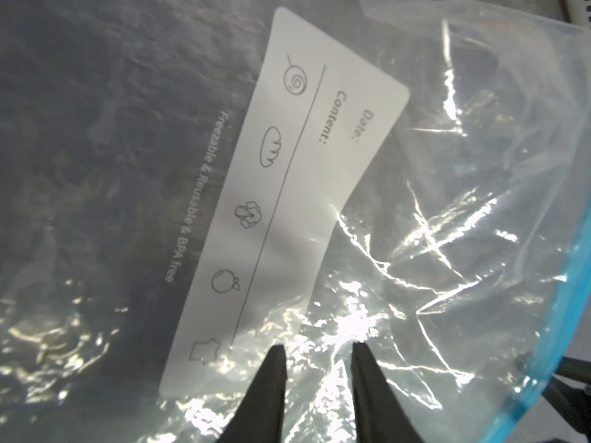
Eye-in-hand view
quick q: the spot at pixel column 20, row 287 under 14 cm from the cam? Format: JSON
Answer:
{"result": true}
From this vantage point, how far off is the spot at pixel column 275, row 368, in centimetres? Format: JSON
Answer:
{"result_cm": 8.2}
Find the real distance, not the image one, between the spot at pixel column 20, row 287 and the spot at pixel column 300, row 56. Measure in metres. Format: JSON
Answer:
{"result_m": 0.115}
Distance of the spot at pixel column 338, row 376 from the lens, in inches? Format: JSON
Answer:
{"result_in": 5.5}
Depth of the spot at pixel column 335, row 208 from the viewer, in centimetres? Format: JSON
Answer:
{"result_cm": 12.1}
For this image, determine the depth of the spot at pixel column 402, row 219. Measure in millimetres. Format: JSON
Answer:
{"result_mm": 140}
